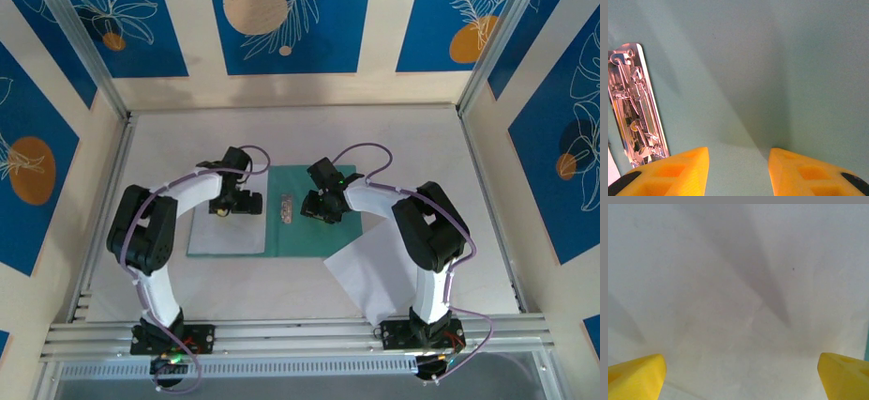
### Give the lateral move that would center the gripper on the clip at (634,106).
Left: 79 millimeters.

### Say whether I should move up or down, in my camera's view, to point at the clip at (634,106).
Up.

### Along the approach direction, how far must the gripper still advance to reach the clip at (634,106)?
33 millimeters.

